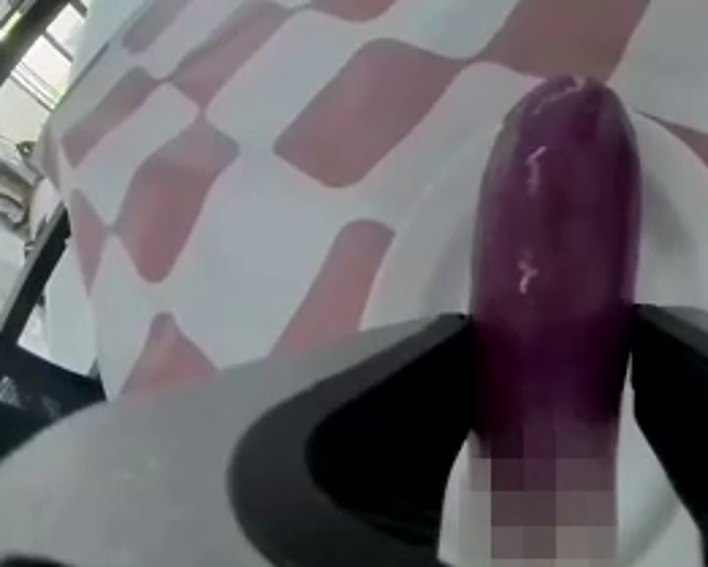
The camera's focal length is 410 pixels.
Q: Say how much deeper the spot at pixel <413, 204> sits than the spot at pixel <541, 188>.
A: 85 millimeters
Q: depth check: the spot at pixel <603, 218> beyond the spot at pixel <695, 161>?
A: no
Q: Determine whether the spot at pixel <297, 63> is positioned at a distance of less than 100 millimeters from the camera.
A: no
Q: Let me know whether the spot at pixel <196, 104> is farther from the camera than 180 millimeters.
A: yes
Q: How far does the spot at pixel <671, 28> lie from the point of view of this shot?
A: 120 millimeters
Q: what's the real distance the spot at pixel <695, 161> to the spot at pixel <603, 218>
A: 70 millimeters
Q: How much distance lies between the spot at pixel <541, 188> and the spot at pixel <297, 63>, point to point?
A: 195 millimeters
